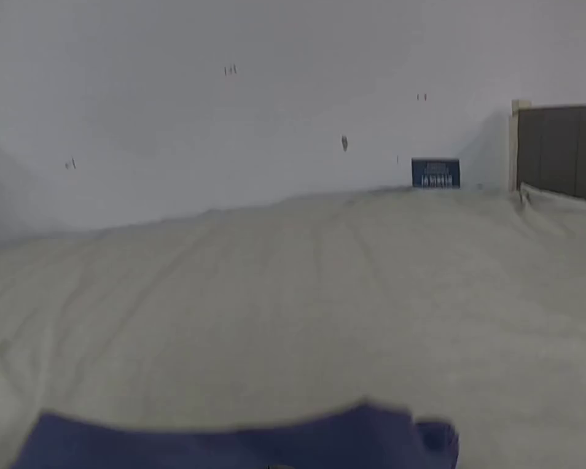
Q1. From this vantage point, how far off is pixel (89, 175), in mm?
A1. 1148 millimeters.

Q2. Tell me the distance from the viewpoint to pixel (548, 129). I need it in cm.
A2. 84 centimeters.

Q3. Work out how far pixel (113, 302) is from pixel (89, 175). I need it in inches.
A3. 38 inches.

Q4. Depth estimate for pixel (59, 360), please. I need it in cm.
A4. 28 centimeters.

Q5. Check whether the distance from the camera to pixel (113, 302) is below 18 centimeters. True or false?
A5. False.

